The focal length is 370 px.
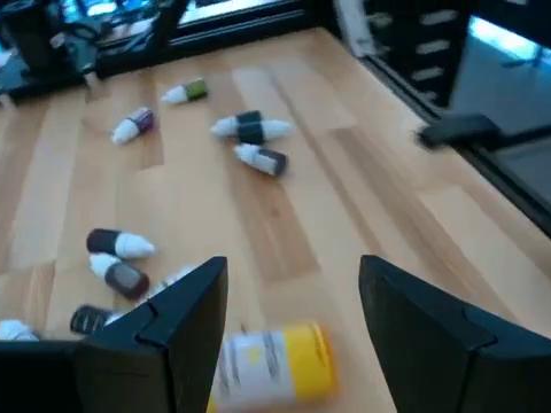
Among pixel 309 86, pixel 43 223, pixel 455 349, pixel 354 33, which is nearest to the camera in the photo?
pixel 455 349

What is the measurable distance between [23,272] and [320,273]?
0.697ft

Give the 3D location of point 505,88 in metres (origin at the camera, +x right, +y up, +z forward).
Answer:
(1.012, 0.518, 1.666)

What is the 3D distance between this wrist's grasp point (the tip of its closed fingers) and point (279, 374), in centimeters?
7.8

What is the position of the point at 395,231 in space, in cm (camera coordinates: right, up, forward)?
(8.0, -1.7, 25.2)

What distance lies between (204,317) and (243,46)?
18.38 inches

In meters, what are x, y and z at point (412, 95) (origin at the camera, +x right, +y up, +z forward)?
(0.132, 0.107, 0.363)

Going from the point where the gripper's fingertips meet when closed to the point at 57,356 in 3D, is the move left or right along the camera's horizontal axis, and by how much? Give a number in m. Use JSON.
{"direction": "left", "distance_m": 0.027}

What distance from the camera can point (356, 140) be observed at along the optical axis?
325 millimetres

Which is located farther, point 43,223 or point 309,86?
point 309,86

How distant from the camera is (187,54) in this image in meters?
0.478

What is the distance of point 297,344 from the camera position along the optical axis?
0.562 ft

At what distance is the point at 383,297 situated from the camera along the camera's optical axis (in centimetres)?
8.9

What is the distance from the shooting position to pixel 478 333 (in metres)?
0.063

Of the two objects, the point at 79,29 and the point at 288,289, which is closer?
the point at 288,289

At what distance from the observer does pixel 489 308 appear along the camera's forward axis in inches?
8.22

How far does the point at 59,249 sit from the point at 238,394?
18.9cm

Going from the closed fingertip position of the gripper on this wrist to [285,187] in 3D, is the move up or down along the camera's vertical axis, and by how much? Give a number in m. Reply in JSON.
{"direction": "up", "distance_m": 0.035}

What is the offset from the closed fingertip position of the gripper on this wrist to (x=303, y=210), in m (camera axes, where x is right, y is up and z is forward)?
(0.014, 0.017, 0.165)

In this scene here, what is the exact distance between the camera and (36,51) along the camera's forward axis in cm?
43.4

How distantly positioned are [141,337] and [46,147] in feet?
1.267

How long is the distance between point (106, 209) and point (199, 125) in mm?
125

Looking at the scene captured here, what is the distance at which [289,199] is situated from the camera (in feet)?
0.933

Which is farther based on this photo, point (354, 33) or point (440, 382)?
point (354, 33)

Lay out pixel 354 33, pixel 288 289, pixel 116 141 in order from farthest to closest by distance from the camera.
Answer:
1. pixel 354 33
2. pixel 116 141
3. pixel 288 289

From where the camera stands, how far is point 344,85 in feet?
1.282

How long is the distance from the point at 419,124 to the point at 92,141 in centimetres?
31.4
